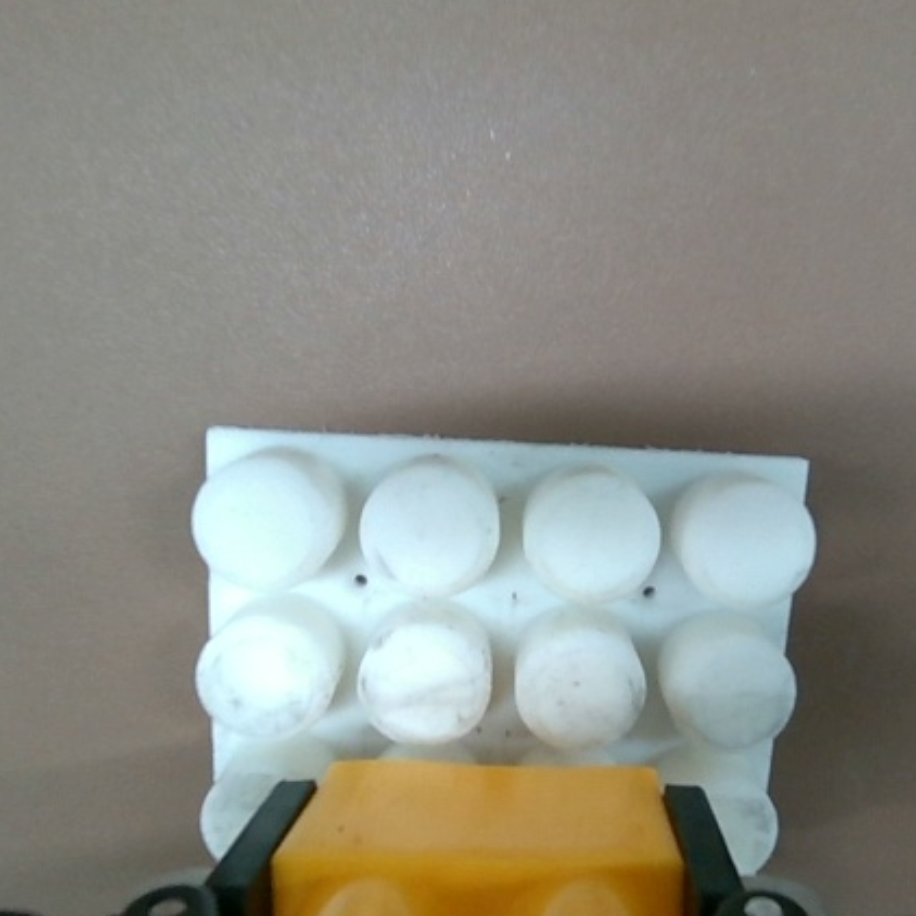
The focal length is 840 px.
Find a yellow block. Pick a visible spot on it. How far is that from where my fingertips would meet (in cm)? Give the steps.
Where the fingertips would meet: pixel (490, 822), depth ≈ 16.4 cm
Yellow block: pixel (446, 891), depth ≈ 11.9 cm
Ahead = object depth - fingertip depth = 11.9 - 16.4 = -4.5 cm
Right of the fingertips ≈ -0.3 cm
Down from the fingertips ≈ -0.7 cm
Straight-line distance = √(ahead² + right² + down²) = √((-4.5)² + (-0.3)² + (-0.7)²) = 4.6 cm
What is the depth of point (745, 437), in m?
0.187
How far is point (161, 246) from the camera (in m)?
0.171
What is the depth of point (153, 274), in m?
0.172
